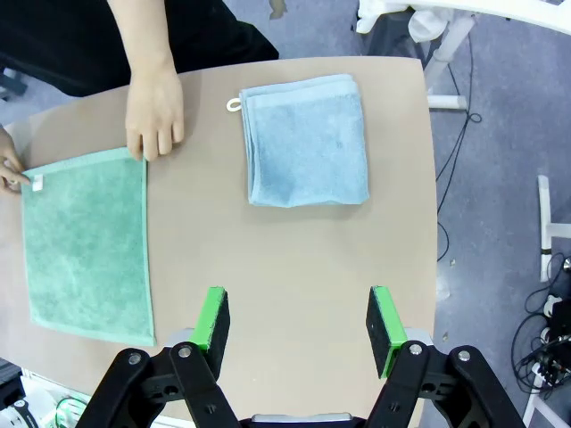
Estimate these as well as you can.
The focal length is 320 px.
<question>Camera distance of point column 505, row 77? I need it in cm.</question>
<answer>121.7 centimeters</answer>
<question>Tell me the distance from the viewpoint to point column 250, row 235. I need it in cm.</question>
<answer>46.5 centimeters</answer>
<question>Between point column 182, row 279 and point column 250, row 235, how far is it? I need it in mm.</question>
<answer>130 millimeters</answer>
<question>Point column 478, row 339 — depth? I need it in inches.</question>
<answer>49.2 inches</answer>
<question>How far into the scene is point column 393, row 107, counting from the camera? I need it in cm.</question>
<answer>43.9 centimeters</answer>
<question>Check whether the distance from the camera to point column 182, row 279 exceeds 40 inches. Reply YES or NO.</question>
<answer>NO</answer>
